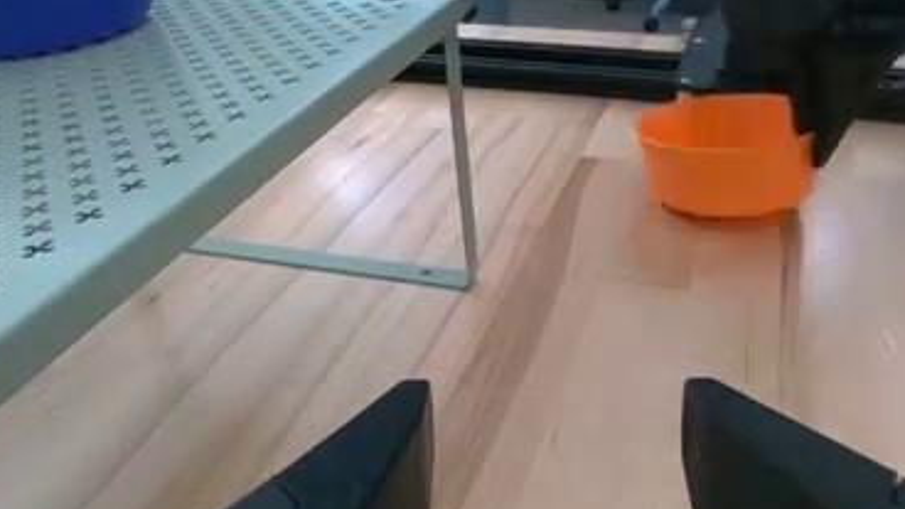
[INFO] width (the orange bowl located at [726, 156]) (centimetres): 9
